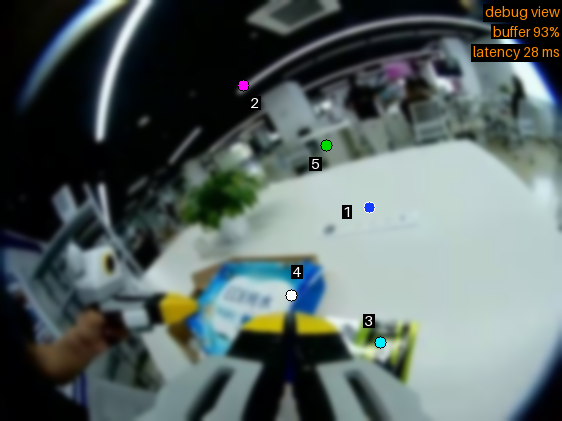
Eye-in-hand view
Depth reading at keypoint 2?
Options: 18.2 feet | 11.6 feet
11.6 feet
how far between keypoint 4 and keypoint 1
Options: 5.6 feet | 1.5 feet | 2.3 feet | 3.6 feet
1.5 feet
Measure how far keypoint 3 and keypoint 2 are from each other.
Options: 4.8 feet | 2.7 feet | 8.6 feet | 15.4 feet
15.4 feet
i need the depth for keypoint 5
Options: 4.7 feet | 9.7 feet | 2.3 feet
9.7 feet
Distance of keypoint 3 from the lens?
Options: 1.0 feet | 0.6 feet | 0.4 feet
0.6 feet
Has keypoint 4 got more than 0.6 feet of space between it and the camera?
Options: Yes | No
No
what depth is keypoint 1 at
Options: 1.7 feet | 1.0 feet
1.7 feet
